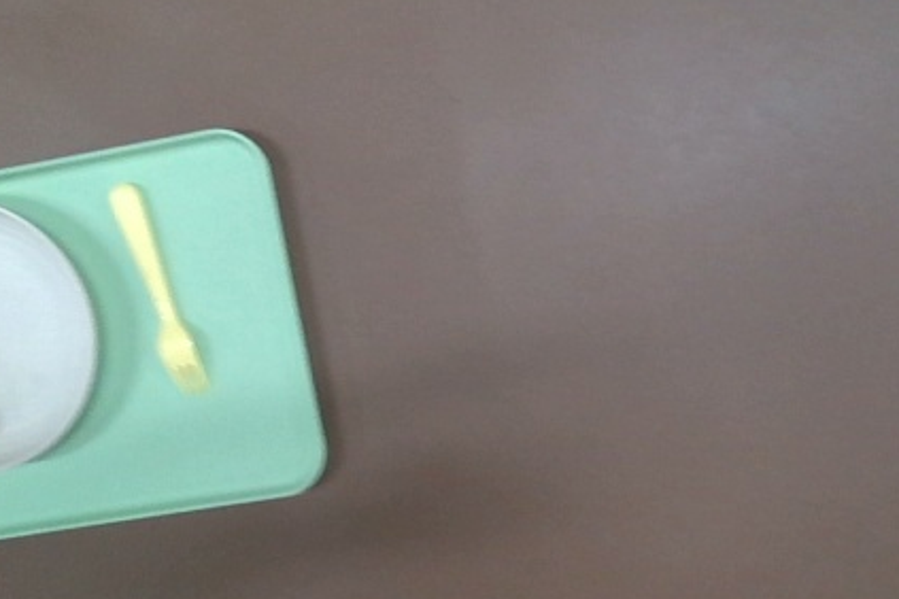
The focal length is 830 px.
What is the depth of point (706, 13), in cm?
54.5
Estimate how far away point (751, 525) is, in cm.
58.7
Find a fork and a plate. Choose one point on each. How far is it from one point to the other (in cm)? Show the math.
Fork: pixel (160, 292), depth ≈ 58.9 cm
Plate: pixel (28, 334), depth ≈ 60.0 cm
Offset in the image plane ≈ 10.7 cm
Depth offset = 60.0 − 58.9 = 1.1 cm
Distance = √(offset in the image plane² + depth offset²) = √(10.7² + 1.1²) = 10.8 cm
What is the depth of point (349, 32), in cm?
56.2
